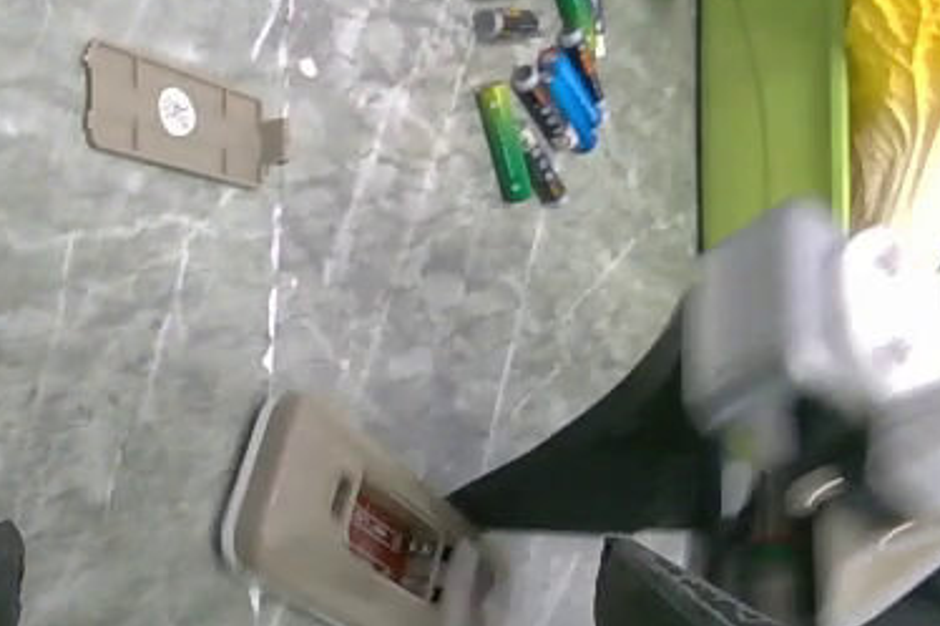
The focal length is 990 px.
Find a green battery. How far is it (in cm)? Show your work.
Position in the image: (503, 134)
Edges: (491, 84), (517, 201)
Apparent size = √((517 − 491)² + (201 − 84)²) = 120 px
Real size ≈ 4.3 cm
Distance = focal length × real size ÷ apparent size = 990 × 4.3 ÷ 120 = 35.5 cm
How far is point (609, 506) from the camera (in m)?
0.30
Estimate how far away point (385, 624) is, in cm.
28.1
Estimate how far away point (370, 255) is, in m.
0.30
